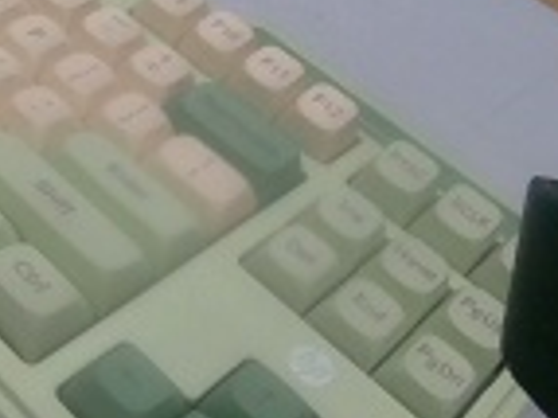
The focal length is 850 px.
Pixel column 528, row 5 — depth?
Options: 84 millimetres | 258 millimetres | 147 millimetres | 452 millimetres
452 millimetres
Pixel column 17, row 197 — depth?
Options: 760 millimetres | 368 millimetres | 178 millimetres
178 millimetres
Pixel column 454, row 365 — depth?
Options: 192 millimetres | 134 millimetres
192 millimetres
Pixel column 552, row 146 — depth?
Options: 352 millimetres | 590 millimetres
352 millimetres
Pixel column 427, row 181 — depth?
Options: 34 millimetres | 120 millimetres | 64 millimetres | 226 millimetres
226 millimetres
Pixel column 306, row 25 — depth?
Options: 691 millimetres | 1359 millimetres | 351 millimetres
351 millimetres
